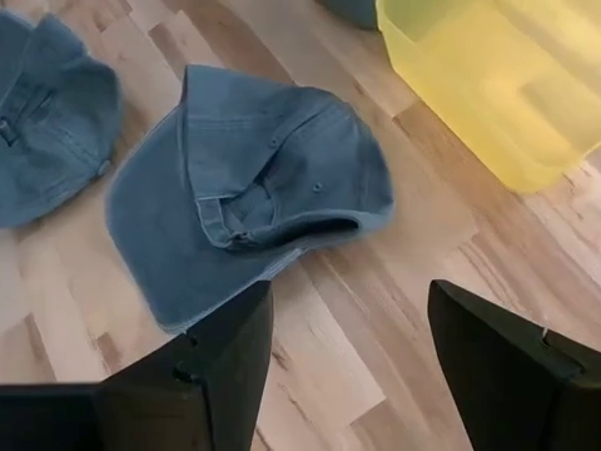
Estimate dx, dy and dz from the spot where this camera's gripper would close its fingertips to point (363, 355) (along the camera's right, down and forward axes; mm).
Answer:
(31, 76, 185)

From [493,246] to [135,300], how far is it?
0.962ft

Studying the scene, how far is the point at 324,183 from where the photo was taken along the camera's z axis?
1.048 ft

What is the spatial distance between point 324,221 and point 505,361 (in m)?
0.202

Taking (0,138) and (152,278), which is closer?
(152,278)

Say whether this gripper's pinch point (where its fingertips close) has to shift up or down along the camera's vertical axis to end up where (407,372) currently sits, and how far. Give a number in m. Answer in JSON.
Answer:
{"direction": "down", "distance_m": 0.085}

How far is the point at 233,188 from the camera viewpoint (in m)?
0.344

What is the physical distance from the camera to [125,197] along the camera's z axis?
348 millimetres

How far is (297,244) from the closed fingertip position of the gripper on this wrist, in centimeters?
16.8

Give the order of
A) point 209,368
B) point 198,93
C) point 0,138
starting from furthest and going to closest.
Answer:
point 0,138
point 198,93
point 209,368

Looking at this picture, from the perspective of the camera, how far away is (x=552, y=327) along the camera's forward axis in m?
0.269

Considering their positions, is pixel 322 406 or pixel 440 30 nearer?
pixel 322 406

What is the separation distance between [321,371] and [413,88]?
0.240 meters

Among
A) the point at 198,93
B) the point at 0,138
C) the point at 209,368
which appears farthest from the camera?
the point at 0,138

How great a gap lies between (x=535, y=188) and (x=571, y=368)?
0.264 meters

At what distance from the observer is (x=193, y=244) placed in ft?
1.107

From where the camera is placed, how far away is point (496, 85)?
0.328 metres

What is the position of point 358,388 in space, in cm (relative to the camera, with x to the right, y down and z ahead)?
(4.2, 11.7, 28.8)

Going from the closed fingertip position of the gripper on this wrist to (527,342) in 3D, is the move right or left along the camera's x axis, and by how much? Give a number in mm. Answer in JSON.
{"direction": "right", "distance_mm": 23}

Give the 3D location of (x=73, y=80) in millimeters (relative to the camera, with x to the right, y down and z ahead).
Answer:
(-218, -139, 399)

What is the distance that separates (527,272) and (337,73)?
0.764 ft

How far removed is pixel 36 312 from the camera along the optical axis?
14.62 inches

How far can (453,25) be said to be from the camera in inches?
13.86

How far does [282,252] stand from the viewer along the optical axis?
27.9 centimetres

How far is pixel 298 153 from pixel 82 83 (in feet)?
0.774

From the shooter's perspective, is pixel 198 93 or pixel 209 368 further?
pixel 198 93

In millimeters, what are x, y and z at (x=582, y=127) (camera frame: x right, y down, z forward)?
(218, -76, 302)
